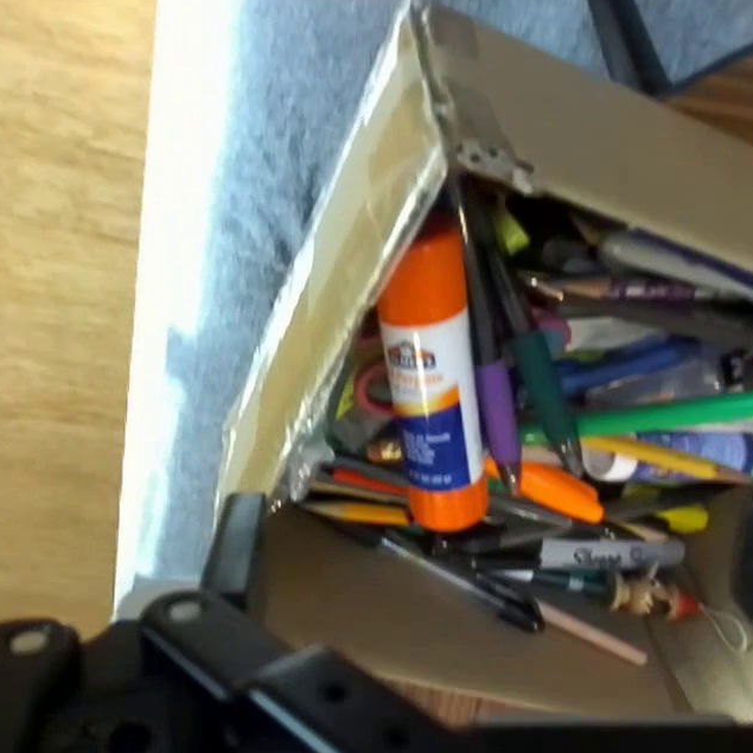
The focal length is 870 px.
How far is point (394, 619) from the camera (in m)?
0.348
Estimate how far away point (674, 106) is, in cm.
28.8
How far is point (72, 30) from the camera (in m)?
1.184
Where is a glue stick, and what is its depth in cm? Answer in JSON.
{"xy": [428, 375], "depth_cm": 26.1}
